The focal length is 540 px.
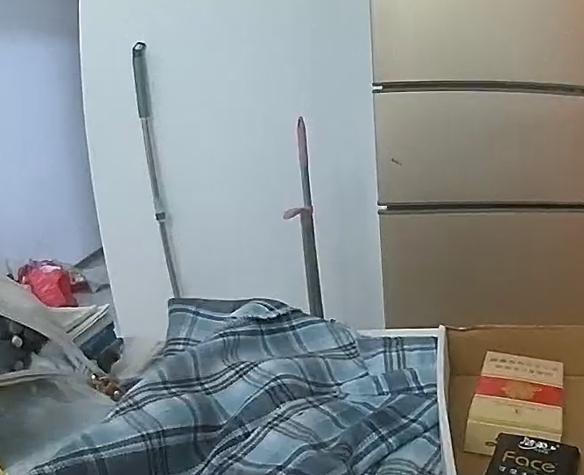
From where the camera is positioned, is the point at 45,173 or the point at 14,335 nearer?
the point at 14,335

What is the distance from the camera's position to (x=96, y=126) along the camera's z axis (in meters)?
1.67

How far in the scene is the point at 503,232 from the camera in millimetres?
1045

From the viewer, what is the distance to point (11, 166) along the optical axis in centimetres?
294.8

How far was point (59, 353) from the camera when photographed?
0.36m

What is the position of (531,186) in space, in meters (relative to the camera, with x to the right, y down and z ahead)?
(0.472, -0.119, 1.012)

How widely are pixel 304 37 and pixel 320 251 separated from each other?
0.66 metres

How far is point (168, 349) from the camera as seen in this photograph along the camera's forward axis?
0.43m

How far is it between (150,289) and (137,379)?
1.41 m

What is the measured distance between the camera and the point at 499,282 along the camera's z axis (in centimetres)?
107.1

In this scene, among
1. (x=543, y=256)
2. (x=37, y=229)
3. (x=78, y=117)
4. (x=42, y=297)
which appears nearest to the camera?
(x=543, y=256)

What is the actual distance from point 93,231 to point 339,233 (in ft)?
8.34

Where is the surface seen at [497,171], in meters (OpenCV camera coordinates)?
(0.401, -0.144, 1.020)

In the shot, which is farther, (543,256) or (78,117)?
(78,117)

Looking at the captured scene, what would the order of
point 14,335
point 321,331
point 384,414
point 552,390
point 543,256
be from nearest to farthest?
point 552,390
point 384,414
point 14,335
point 321,331
point 543,256

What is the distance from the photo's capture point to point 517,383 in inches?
12.09

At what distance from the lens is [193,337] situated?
0.43m

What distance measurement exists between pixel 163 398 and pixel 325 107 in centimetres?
133.9

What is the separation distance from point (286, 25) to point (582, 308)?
1115 mm

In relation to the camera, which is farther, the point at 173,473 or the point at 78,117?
the point at 78,117

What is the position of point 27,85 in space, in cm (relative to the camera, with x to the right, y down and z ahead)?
(-168.2, -102.3, 302.0)

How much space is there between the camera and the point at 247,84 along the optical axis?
157.1 centimetres

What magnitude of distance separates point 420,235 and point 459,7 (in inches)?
18.71
